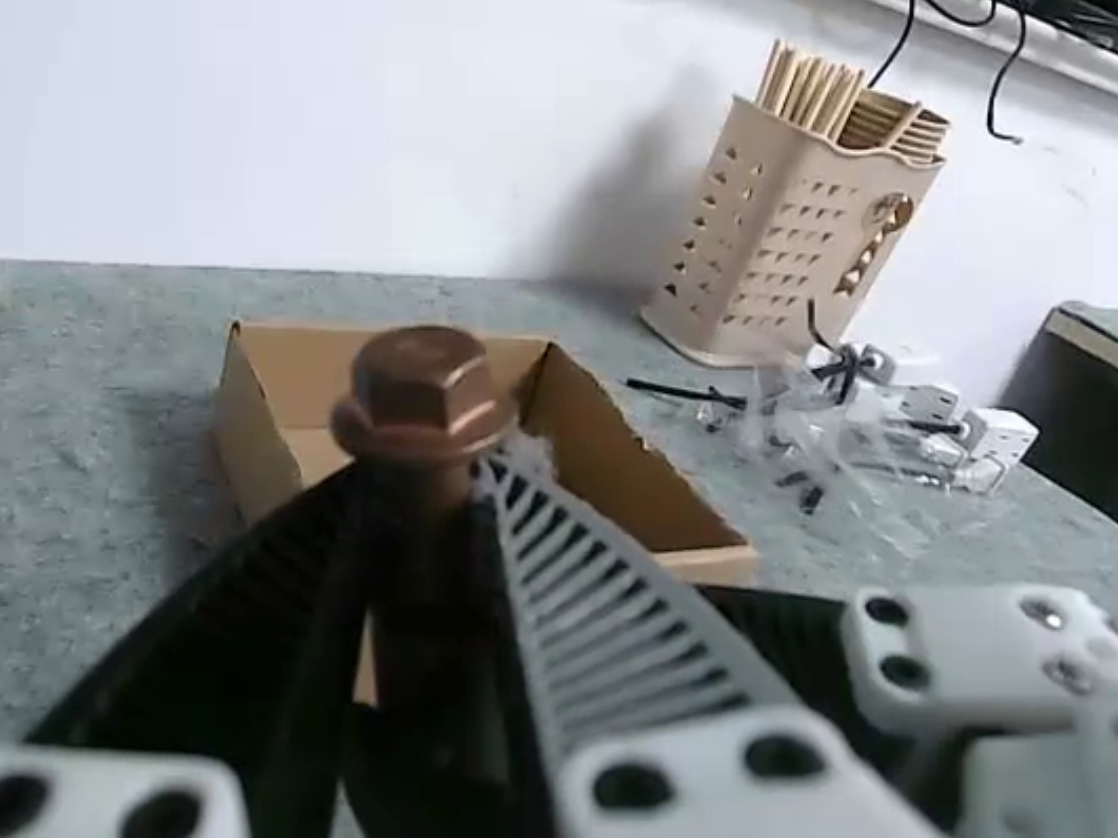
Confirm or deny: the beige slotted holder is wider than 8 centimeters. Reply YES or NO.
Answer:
YES.
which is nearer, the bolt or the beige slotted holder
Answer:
The bolt.
